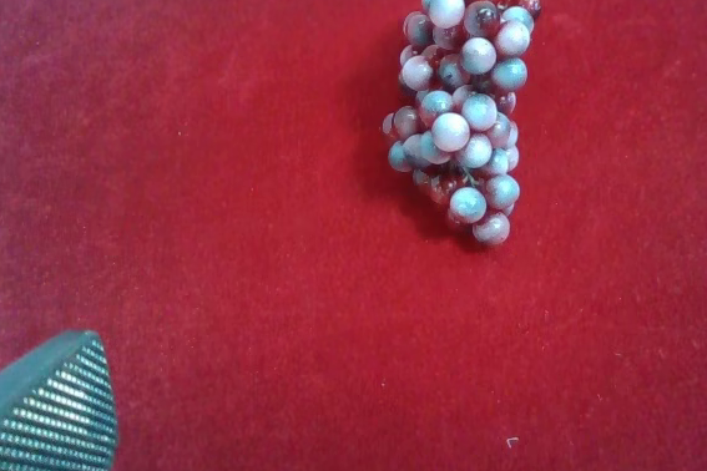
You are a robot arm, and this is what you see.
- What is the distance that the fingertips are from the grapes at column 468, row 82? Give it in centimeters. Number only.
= 28.8
